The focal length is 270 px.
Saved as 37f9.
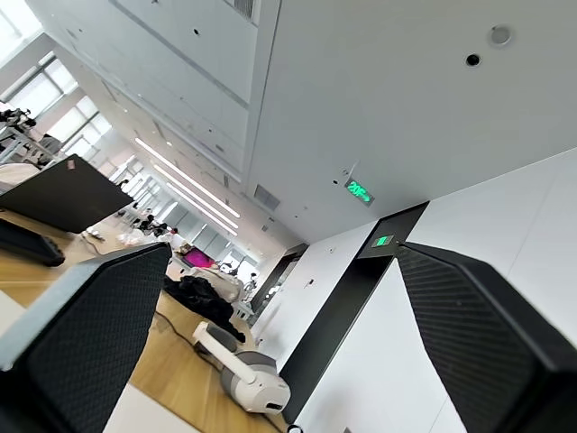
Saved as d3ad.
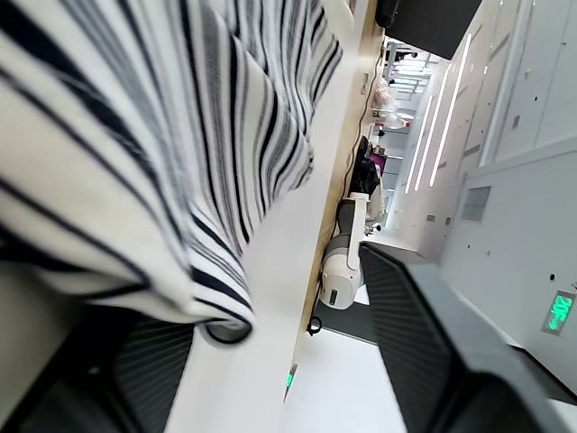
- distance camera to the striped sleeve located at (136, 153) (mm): 60
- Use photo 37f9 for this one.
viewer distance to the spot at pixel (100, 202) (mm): 896
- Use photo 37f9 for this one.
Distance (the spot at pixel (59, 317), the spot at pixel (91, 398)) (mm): 22
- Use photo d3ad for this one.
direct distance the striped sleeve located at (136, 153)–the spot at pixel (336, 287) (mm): 498
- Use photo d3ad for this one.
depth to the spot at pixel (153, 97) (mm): 66
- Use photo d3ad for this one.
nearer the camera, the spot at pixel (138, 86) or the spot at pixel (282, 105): spot at pixel (138, 86)
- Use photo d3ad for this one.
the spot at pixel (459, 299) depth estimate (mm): 72
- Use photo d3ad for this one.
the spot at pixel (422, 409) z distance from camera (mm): 70
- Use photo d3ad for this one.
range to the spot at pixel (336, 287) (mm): 525
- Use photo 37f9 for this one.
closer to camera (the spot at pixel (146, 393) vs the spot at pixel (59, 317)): spot at pixel (59, 317)
